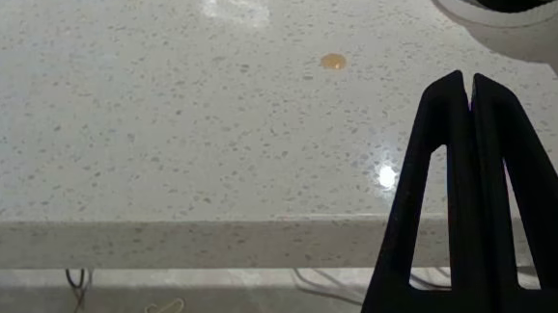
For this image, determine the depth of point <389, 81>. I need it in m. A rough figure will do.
It's 0.36m away.
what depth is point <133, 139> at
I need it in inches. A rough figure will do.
Point <133, 139> sits about 14in away.
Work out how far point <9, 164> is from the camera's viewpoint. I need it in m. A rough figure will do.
0.35m or so.
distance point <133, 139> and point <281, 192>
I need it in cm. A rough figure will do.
My estimate is 9cm.
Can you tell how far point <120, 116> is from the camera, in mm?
It's about 367mm away.
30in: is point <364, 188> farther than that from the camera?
no
